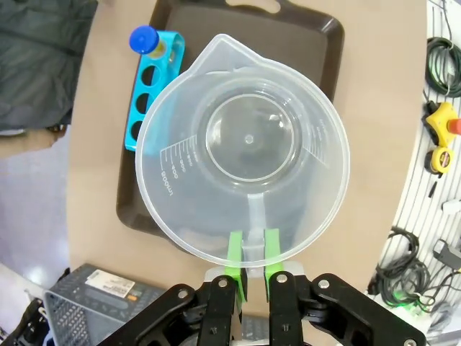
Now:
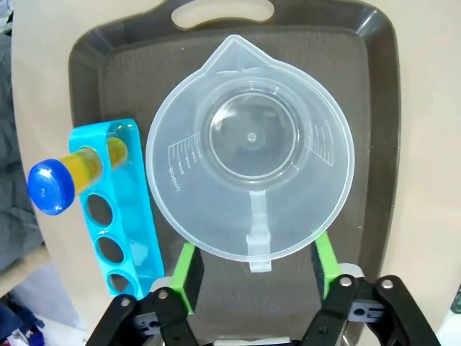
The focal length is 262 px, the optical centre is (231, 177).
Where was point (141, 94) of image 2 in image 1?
[193, 30]
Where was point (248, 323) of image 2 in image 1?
hidden
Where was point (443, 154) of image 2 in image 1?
[369, 119]
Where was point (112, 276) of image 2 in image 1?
[134, 125]
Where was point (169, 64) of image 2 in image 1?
[214, 20]
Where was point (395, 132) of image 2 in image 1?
[331, 85]
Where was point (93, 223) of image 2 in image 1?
[142, 83]
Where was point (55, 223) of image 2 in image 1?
[90, 100]
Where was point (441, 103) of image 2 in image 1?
[372, 86]
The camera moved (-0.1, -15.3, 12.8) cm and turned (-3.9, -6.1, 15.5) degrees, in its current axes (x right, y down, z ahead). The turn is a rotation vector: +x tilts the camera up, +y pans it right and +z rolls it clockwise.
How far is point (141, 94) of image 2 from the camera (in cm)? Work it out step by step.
In image 1: (193, 30)
Lens distortion: too large to triangulate
Depth ≈ 22.0 cm
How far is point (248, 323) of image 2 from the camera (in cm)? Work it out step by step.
In image 1: hidden, so can't triangulate
Depth ≈ 28.9 cm
